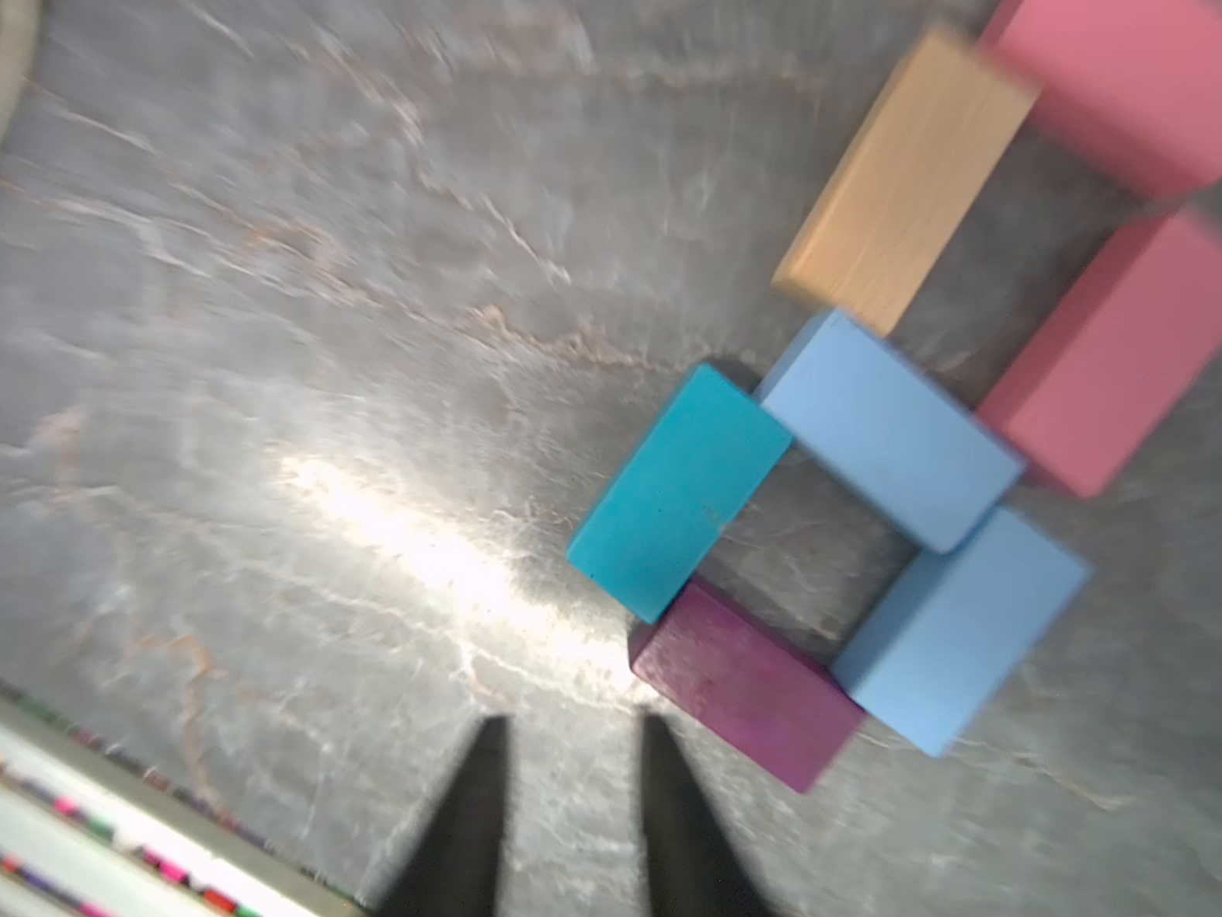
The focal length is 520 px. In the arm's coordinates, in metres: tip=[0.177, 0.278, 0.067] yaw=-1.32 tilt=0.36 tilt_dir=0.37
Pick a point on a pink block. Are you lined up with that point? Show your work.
Pink block: pixel (1143, 90)
Going straight down, the gripper lands at: (578, 615)
Error right in the image ≈ 0.129 m
Error up in the image ≈ 0.126 m
Image right, in the arm's axes = (cos(yaw), sin(yaw)) = (cos(-1.32), sin(-1.32)) = (0.248, -0.969)
Image up, in the arm's axes = (-sin(yaw), cos(yaw)) = (0.969, 0.248)
Move = error right · image right + error up · image up = 0.129 · (0.248, -0.969) + 0.126 · (0.969, 0.248) = (0.154, -0.094) m
Target = tip + move = (0.177, 0.278) + (0.154, -0.094) = (0.331, 0.184) m
Distance to move = √(0.154² + (-0.094)²) = 0.180 m
Lined up (within 0.02 m)? 0.180 ≥ 0.02, so no
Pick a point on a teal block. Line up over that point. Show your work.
Teal block: pixel (679, 491)
Going straight down, the gripper lands at: (578, 615)
Error right in the image ≈ 0.026 m
Error up in the image ≈ 0.039 m
Image right, in the arm's axes = (cos(yaw), sin(yaw)) = (cos(-1.32), sin(-1.32)) = (0.248, -0.969)
Image up, in the arm's axes = (-sin(yaw), cos(yaw)) = (0.969, 0.248)
Move = error right · image right + error up · image up = 0.026 · (0.248, -0.969) + 0.039 · (0.969, 0.248) = (0.044, -0.016) m
Target = tip + move = (0.177, 0.278) + (0.044, -0.016) = (0.221, 0.262) m
Distance to move = √(0.044² + (-0.016)²) = 0.047 m
Lined up to begin with (within 0.02 m)? 0.047 ≥ 0.02, so no
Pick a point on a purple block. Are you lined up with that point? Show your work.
Purple block: pixel (746, 685)
Going straight down, the gripper lands at: (578, 615)
Error right in the image ≈ 0.046 m
Error up in the image ≈ -0.012 m
Image right, in the arm's axes = (cos(yaw), sin(yaw)) = (cos(-1.32), sin(-1.32)) = (0.248, -0.969)
Image up, in the arm's axes = (-sin(yaw), cos(yaw)) = (0.969, 0.248)
Move = error right · image right + error up · image up = 0.046 · (0.248, -0.969) + (-0.012) · (0.969, 0.248) = (0.000, -0.048) m
Target = tip + move = (0.177, 0.278) + (0.000, -0.048) = (0.177, 0.230) m
Distance to move = √(0.000² + (-0.048)²) = 0.048 m
Lined up (within 0.02 m)? 0.048 ≥ 0.02, so no
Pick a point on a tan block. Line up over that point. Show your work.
Tan block: pixel (905, 176)
Going straight down, the gripper lands at: (578, 615)
Error right in the image ≈ 0.078 m
Error up in the image ≈ 0.109 m
Image right, in the arm's axes = (cos(yaw), sin(yaw)) = (cos(-1.32), sin(-1.32)) = (0.248, -0.969)
Image up, in the arm's axes = (-sin(yaw), cos(yaw)) = (0.969, 0.248)
Move = error right · image right + error up · image up = 0.078 · (0.248, -0.969) + 0.109 · (0.969, 0.248) = (0.125, -0.049) m
Target = tip + move = (0.177, 0.278) + (0.125, -0.049) = (0.302, 0.229) m
Distance to move = √(0.125² + (-0.049)²) = 0.134 m
Lined up to begin with (within 0.02 m)? 0.134 ≥ 0.02, so no
